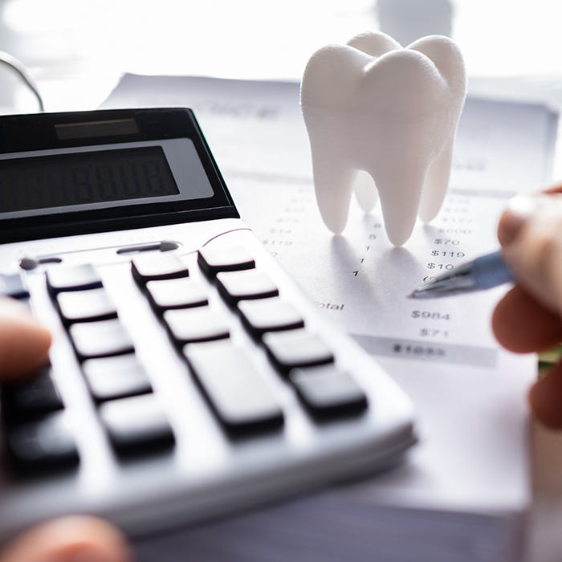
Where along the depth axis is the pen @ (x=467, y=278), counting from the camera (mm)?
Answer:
Around 272 mm
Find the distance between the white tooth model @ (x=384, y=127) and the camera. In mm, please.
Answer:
Around 298 mm
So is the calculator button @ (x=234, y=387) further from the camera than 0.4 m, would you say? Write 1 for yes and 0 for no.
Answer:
0
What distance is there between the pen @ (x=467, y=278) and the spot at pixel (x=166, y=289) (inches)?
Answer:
Around 3.2 in
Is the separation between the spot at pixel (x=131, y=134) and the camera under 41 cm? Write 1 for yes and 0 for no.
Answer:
1
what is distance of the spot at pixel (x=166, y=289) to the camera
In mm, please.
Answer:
Around 269 mm
